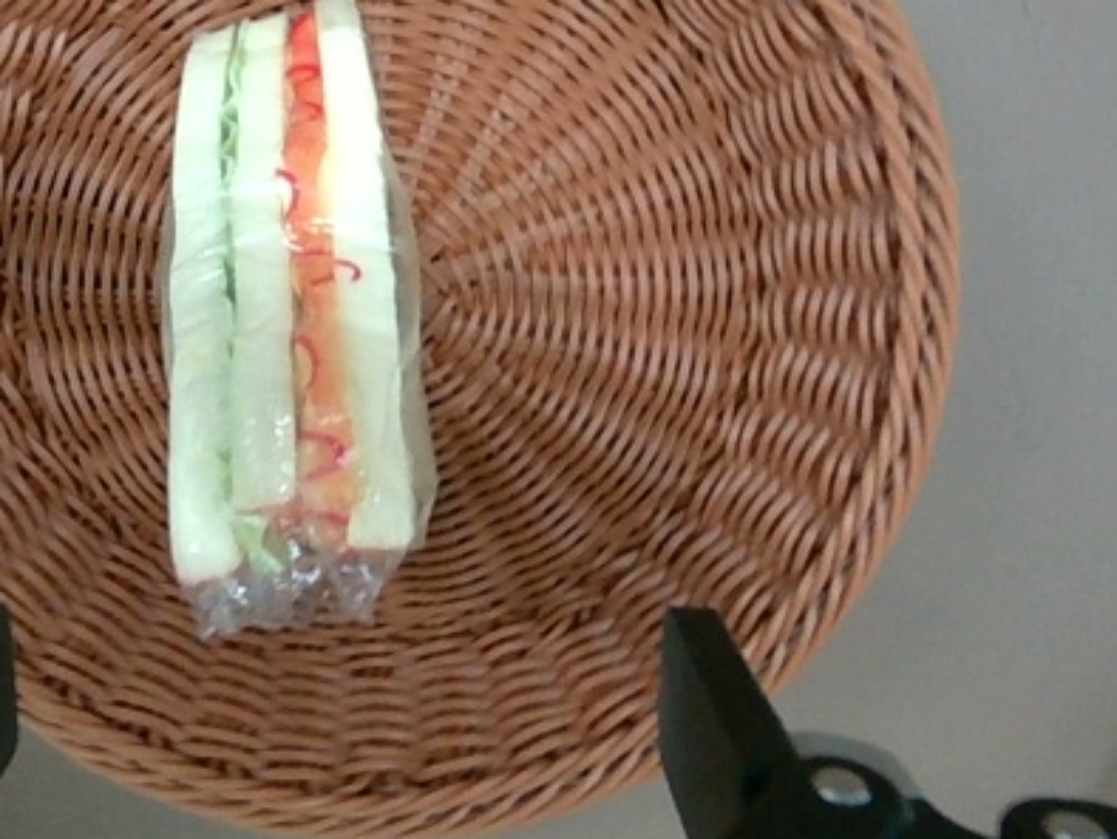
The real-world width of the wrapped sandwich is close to 0.054 meters.
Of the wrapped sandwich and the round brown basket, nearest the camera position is the wrapped sandwich.
